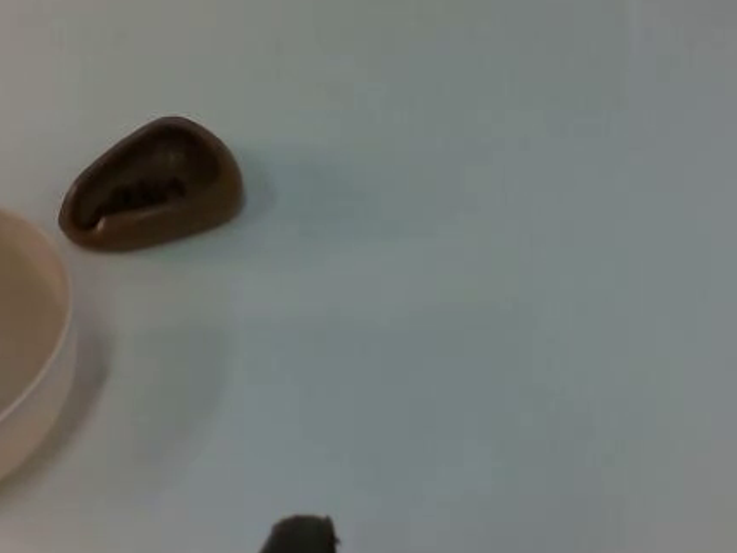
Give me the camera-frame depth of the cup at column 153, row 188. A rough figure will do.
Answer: 54 centimeters
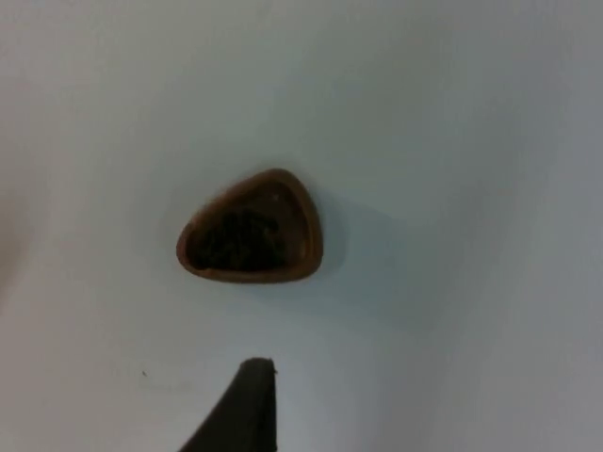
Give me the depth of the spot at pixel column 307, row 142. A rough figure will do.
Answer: 40 centimeters
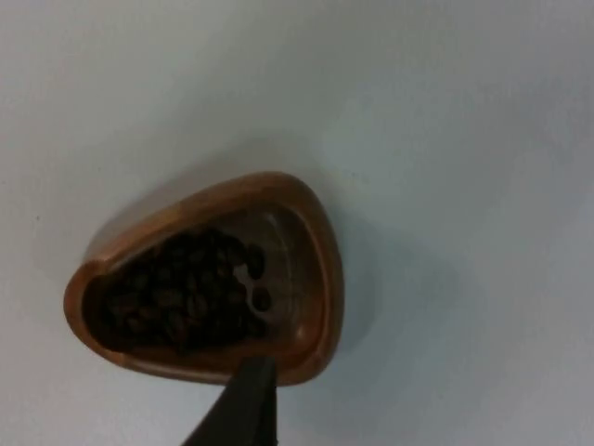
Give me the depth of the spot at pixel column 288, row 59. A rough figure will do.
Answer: 21 centimeters
